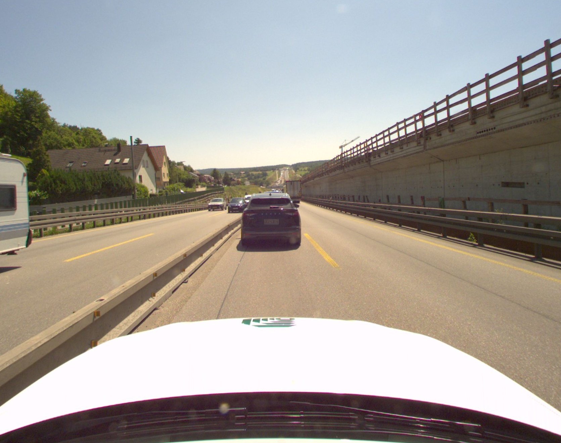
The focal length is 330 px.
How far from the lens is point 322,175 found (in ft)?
177

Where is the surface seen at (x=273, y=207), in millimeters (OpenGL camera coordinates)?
(-221, 414, -9085)

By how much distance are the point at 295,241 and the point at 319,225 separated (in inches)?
267

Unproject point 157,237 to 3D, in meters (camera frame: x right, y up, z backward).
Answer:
(-4.86, -0.60, -12.64)

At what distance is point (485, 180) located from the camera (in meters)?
15.2

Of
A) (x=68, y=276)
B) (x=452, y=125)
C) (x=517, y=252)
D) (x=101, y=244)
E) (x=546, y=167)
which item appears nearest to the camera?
(x=68, y=276)

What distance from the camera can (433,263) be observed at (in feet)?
23.5

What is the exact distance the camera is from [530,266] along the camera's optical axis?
6.90 m

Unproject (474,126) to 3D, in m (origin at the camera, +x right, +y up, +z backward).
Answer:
(8.12, 3.97, -13.86)

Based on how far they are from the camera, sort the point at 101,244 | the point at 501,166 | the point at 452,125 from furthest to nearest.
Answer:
the point at 452,125, the point at 501,166, the point at 101,244

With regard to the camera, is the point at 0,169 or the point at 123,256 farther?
the point at 123,256

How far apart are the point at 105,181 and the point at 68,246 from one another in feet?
93.4

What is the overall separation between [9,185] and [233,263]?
202 inches

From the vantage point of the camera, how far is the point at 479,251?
339 inches

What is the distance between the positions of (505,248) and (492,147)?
6.58 m

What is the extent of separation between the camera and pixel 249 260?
7.70 metres

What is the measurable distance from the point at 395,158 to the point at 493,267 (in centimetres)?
1687

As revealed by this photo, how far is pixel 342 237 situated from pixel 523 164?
25.6 feet

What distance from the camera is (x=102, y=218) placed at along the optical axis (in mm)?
17614

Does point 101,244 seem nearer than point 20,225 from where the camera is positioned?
No

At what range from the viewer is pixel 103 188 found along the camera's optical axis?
116 feet

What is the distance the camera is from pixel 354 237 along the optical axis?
1157 cm

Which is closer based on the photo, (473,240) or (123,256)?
(123,256)
